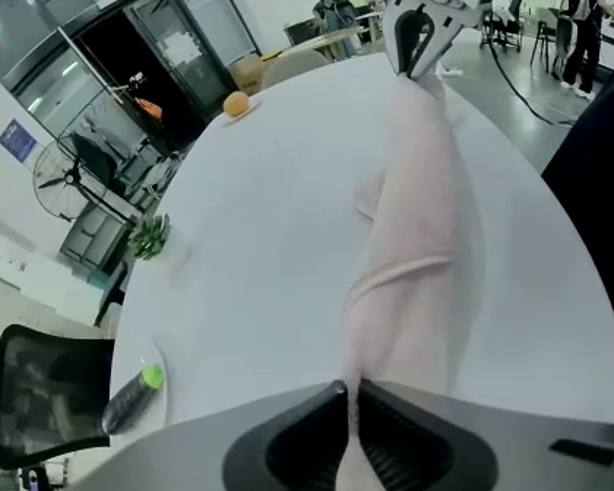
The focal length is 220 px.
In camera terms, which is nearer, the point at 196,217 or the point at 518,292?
the point at 518,292

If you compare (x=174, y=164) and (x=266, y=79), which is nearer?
(x=266, y=79)

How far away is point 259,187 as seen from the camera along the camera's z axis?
0.34 metres

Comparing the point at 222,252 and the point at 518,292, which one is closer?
the point at 518,292

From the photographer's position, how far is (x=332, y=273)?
210mm

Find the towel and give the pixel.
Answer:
(407, 224)

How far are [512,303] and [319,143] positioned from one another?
337 millimetres

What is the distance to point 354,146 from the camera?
31.0cm

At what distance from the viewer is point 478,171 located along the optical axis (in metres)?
0.20

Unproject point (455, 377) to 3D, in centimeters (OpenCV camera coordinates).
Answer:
(10.4, 9.4, 11.7)

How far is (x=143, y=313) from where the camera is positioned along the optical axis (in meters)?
0.32

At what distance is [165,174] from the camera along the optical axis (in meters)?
2.88

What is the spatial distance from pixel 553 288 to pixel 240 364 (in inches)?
11.70

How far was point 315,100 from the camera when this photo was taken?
47.3 cm

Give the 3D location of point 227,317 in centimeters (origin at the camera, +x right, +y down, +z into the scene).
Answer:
(-9.1, 7.8, 23.6)

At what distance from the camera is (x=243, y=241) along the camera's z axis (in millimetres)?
291

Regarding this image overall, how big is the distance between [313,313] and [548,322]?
0.669 ft

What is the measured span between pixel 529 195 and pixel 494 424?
225 millimetres
